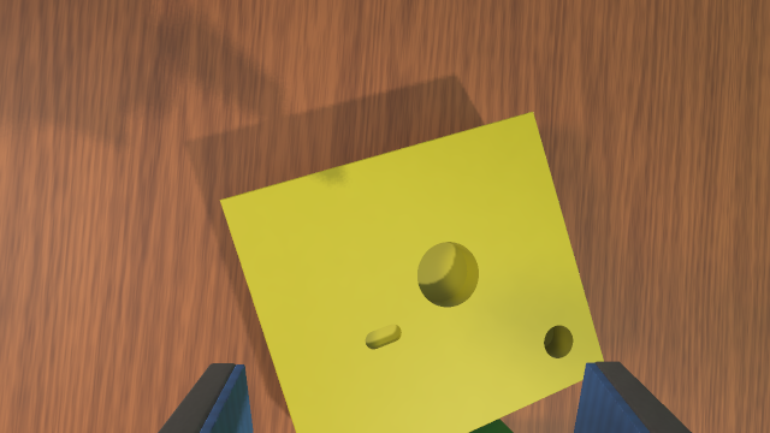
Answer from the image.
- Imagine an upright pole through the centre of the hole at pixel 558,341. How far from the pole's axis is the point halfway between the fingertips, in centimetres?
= 10.6
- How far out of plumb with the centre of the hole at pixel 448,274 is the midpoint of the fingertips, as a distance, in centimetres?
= 4.7
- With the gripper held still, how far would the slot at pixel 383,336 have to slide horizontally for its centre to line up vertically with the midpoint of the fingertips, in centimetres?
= 1.7
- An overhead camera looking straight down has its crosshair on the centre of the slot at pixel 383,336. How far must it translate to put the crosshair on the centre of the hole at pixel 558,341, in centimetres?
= 9.3
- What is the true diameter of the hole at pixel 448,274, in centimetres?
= 3.2
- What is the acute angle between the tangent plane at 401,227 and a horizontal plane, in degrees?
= 0
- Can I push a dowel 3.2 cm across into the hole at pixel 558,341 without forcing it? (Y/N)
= N
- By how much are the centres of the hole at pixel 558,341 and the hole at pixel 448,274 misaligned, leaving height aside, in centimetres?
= 7.0
